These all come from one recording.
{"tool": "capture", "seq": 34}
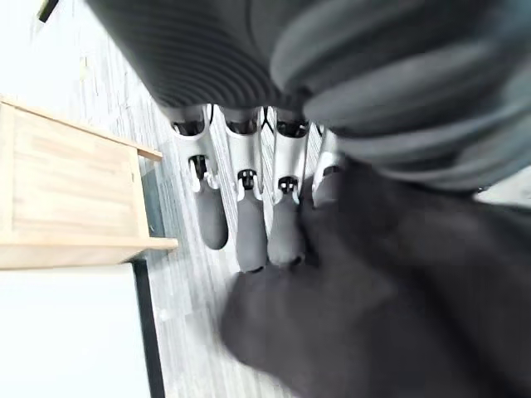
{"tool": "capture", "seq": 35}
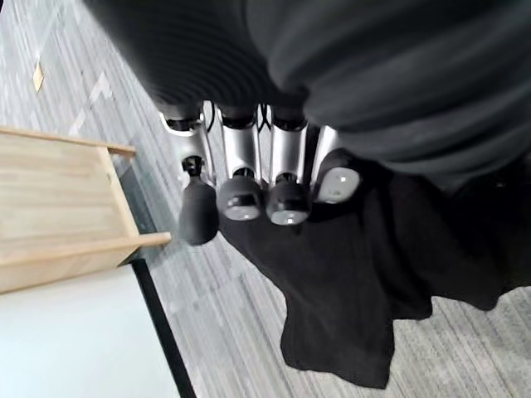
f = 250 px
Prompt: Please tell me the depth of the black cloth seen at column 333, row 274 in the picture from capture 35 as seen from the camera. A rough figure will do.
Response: approx. 138 millimeters

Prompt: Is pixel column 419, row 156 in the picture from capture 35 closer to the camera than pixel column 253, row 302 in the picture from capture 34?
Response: yes

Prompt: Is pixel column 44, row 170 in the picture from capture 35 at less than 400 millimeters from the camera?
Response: no

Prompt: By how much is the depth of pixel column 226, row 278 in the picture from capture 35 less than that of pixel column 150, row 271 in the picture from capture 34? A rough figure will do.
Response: 145 millimeters

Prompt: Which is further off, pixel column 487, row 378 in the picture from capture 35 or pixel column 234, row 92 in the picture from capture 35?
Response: pixel column 487, row 378 in the picture from capture 35

